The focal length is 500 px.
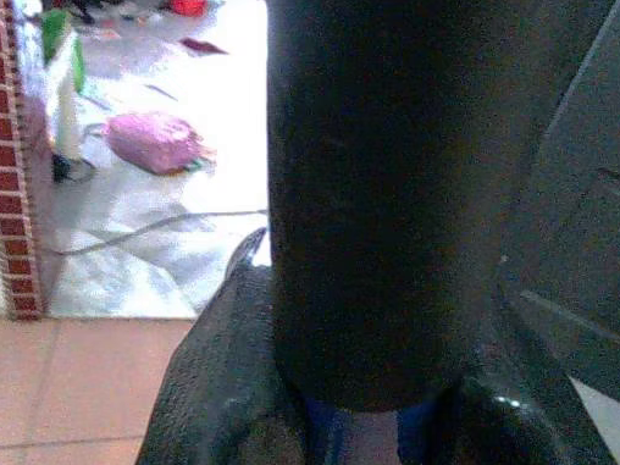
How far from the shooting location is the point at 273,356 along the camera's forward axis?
0.06 metres

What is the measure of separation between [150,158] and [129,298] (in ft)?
1.59

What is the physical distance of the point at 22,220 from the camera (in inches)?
32.78

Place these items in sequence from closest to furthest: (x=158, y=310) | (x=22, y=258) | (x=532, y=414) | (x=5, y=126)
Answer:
(x=532, y=414)
(x=5, y=126)
(x=22, y=258)
(x=158, y=310)

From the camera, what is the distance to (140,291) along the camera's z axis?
1079 millimetres

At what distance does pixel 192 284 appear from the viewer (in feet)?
3.69

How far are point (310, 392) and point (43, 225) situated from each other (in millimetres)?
982

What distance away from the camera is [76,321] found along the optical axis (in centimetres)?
98.1

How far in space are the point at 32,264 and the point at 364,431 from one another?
965 mm

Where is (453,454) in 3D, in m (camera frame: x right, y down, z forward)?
(0.018, 0.027, 0.062)

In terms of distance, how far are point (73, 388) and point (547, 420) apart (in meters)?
0.97

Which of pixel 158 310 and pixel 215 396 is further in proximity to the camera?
pixel 158 310

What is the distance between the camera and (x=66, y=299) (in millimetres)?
1015

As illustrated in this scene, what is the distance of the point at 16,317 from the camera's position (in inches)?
37.25

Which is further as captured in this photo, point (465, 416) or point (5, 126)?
point (5, 126)

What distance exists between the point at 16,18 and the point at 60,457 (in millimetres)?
670

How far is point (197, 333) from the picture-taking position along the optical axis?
66 mm

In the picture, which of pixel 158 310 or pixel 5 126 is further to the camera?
pixel 158 310

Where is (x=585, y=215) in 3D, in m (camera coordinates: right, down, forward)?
(0.552, -0.035, 0.991)

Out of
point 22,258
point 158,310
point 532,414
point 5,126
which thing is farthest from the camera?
point 158,310

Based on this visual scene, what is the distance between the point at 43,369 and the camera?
2.920 feet

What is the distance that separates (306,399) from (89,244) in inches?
47.31

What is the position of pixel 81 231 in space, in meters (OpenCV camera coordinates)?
(-0.549, -0.004, 1.178)
